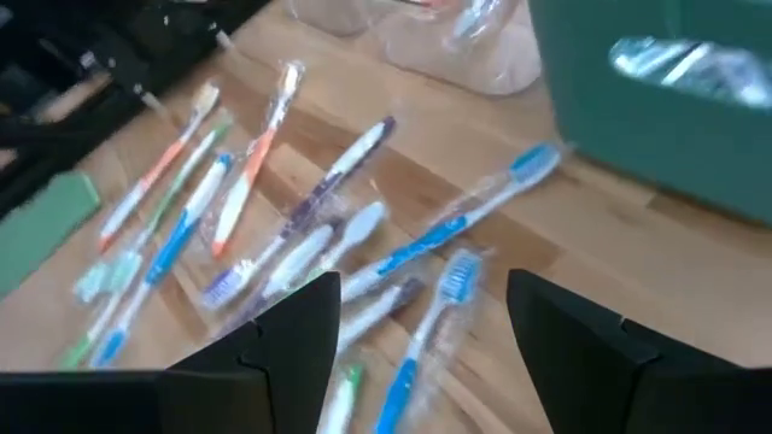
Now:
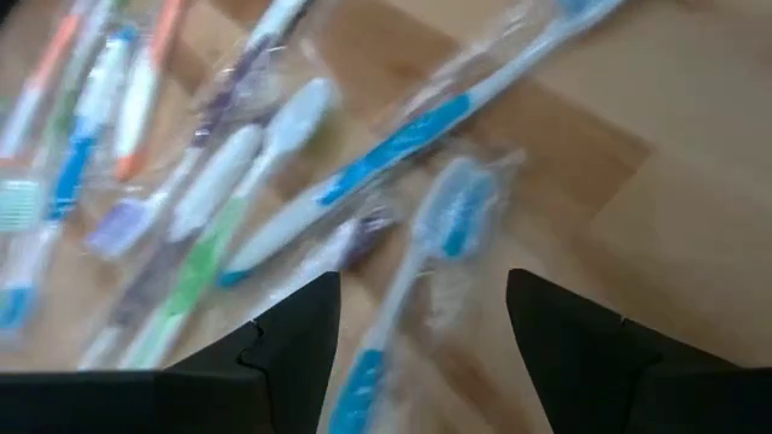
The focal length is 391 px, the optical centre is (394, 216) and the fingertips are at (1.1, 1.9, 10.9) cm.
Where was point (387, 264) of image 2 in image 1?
[418, 311]
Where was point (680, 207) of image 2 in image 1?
[579, 280]
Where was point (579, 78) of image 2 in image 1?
[525, 214]
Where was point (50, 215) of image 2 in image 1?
[147, 280]
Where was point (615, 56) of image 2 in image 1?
[542, 204]
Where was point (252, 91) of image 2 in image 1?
[328, 205]
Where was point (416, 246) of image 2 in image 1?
[438, 299]
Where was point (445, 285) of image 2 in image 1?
[454, 323]
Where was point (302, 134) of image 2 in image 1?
[366, 233]
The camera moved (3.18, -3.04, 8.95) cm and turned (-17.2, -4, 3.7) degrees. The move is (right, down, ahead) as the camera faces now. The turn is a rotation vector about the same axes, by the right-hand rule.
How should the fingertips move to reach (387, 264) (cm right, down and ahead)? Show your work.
Same point in image 1: (418, 311)
Lens distortion: small
Corrected for the turn = (418, 311) rotated by (17.2, 4, -3.7) degrees = (447, 189)
Parallax in y = 189 − 264 = -75 px
Pixels from centre = 189 − 216 = -27 px
Depth = (focal length × move down − pixels from centre × move ahead) / parallax = (391 × (-3.04) − (-27) × 8.95) / (-75) = (-1188.64 − (-241.65)) / (-75) = -946.99 / (-75) = 12.6 cm
Right of the camera = (x − centre x) × depth / focal length = (387 − 394) × 12.6 / 391 = -0.2 cm
Down from the camera = (y − centre y) × depth / focal length = (264 − 216) × 12.6 / 391 = 1.5 cm
From the fingertips = (right, down, depth) − fingertips = (-0.2, 1.5, 12.6) − (1.1, 1.9, 10.9) = (-1.3, -0.4, 1.7) cm
If I closed now, would that point be between the fingertips? no
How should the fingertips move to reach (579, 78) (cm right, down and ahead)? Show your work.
Same point in image 1: (525, 214)
Lens distortion: small, but the shift is too small to rely on once the turn is undone
Estimated depth ≈ 11.6 cm
Right of the camera = (x − centre x) × depth / focal length = (579 − 394) × 11.6 / 391 = 5.5 cm
Down from the camera = (y − centre y) × depth / focal length = (78 − 216) × 11.6 / 391 = -4.1 cm
From the fingertips = (right, down, depth) − fingertips = (5.5, -4.1, 11.6) − (1.1, 1.9, 10.9) = (4.4, -6.0, 0.7) cm
If I closed now, would that point be between the fingertips? no
